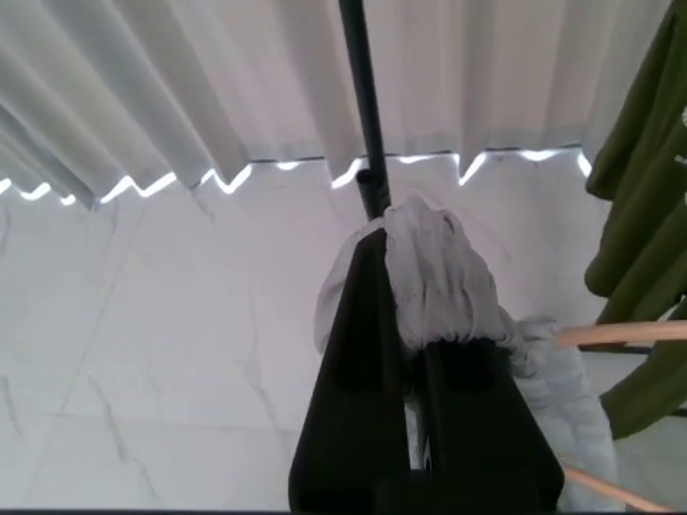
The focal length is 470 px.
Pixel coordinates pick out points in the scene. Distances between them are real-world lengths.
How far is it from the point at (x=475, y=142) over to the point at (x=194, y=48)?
84 centimeters
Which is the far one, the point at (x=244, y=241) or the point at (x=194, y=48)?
the point at (x=244, y=241)
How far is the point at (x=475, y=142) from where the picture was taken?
139 centimeters
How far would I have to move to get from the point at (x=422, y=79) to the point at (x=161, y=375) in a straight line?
109 centimeters
